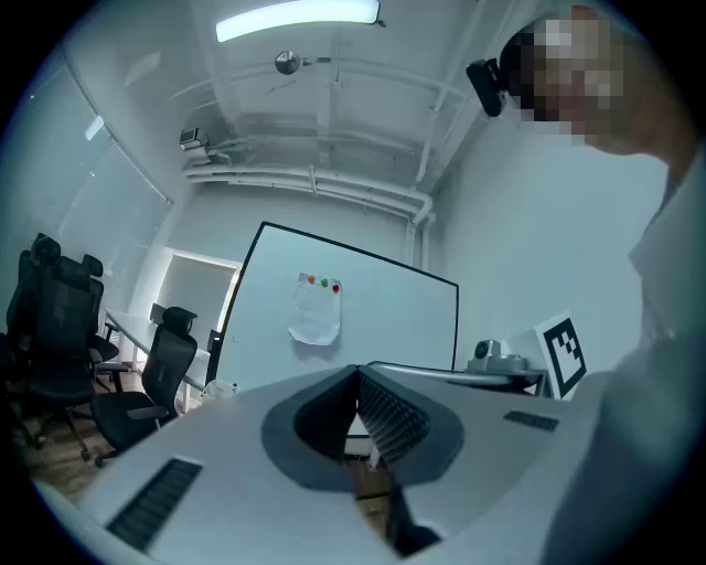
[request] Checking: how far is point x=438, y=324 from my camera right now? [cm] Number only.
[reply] 87.6
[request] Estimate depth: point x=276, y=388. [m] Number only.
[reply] 0.076
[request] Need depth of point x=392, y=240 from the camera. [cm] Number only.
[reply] 199.1
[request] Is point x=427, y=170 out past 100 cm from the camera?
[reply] Yes.
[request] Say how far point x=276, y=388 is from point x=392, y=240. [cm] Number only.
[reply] 206.7
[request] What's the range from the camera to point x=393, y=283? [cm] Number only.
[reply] 85.3
